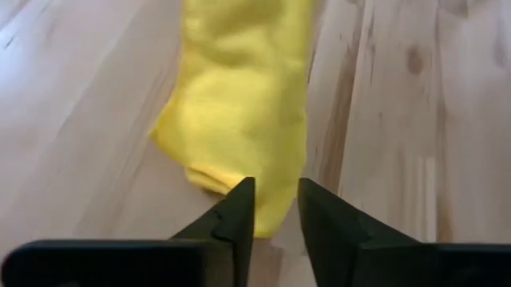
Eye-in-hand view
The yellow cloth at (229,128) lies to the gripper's left.
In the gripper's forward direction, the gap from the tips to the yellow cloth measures 0.044 m.
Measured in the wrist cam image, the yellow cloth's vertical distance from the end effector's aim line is 0.015 m up.
